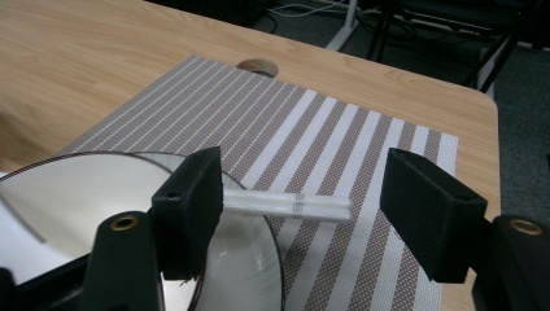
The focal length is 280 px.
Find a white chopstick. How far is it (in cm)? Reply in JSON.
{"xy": [296, 205], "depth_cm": 16.3}
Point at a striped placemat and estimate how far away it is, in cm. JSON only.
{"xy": [304, 143], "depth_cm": 24.7}
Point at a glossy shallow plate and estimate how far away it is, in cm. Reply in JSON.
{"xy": [61, 195], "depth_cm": 13.6}
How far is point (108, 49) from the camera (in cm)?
34.4
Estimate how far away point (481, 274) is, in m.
0.064
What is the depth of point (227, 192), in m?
0.178
